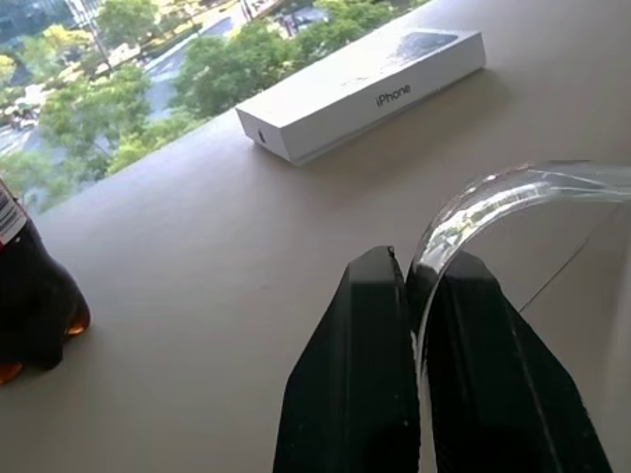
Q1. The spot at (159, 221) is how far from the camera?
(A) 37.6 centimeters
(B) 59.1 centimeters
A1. (A)

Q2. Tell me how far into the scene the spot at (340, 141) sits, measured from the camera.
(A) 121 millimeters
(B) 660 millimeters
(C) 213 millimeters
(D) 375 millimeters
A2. (D)

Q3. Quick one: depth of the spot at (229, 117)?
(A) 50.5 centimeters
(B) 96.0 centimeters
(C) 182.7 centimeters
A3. (A)

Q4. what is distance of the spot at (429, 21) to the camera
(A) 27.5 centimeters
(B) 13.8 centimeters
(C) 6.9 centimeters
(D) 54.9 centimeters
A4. (D)

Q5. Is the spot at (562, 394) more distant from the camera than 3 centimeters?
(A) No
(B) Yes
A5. (B)

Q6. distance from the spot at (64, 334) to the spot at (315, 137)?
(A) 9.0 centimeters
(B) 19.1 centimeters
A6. (B)

